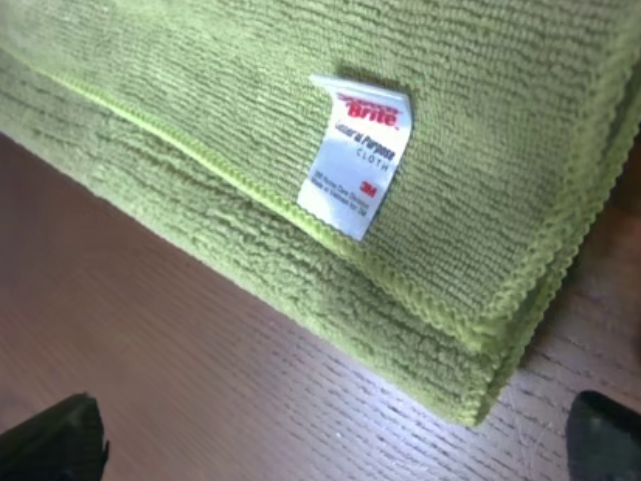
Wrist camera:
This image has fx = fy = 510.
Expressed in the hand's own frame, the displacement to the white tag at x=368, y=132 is 9 millimetres to the right, 47 millimetres up and 44 millimetres forward.
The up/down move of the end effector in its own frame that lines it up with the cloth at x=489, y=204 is 36 millimetres up.
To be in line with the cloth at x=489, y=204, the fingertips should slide 34 millimetres to the right.
